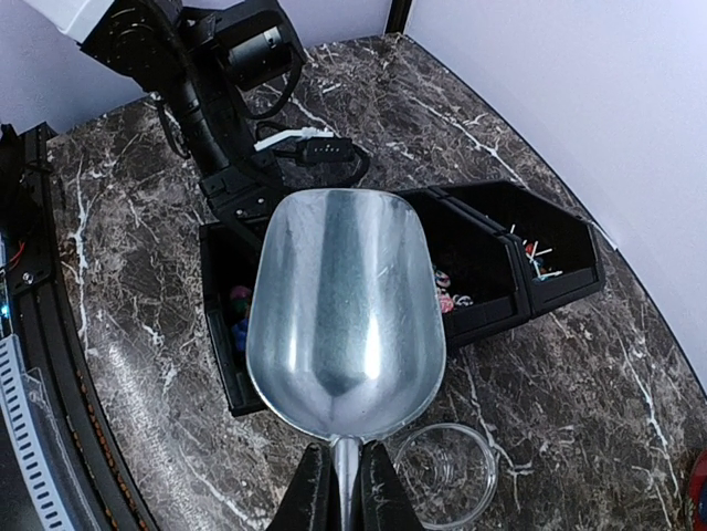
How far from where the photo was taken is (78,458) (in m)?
0.278

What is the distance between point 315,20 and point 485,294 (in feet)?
1.997

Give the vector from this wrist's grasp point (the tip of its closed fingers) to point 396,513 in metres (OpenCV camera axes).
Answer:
(0.010, -0.004, -0.032)

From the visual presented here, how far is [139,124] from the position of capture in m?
0.480

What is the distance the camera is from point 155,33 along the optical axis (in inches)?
8.13

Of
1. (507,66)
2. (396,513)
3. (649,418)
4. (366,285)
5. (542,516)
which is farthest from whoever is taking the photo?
(507,66)

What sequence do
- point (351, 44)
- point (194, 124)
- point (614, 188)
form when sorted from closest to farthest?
point (194, 124) → point (614, 188) → point (351, 44)

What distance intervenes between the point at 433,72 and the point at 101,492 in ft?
2.607

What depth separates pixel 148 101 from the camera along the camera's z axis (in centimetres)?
50.5

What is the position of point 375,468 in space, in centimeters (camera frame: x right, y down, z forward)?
(0.7, 4.5, 7.6)

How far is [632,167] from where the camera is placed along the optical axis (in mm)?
444

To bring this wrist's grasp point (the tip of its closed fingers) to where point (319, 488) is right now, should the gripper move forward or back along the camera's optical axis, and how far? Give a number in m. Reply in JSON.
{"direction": "back", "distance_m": 0.024}

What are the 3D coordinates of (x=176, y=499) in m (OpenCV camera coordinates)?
(-0.154, 0.216, 0.281)

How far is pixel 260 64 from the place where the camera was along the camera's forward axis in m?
0.266

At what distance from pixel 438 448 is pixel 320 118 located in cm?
45.5

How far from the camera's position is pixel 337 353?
0.380ft

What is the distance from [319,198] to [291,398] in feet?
0.253

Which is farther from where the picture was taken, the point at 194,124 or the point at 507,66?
the point at 507,66

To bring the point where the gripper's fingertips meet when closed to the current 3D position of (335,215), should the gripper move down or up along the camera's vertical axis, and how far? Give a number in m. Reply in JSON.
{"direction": "up", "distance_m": 0.071}

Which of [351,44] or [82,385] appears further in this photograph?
[351,44]

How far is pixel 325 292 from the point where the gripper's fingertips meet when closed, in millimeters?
55

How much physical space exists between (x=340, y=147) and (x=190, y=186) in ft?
0.713

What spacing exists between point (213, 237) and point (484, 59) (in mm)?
585

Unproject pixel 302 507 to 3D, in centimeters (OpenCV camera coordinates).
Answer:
(-0.8, 4.7, 6.3)

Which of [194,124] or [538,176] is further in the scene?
[538,176]

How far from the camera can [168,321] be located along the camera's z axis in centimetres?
36.0

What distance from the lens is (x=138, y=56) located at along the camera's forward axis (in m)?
0.218
